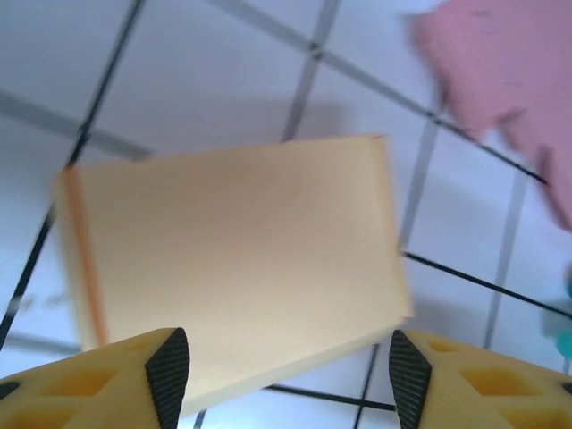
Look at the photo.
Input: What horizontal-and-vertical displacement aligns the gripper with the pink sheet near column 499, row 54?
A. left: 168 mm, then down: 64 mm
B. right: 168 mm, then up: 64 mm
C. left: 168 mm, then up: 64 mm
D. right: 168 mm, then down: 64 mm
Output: B
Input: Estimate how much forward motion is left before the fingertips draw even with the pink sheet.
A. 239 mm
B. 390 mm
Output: A
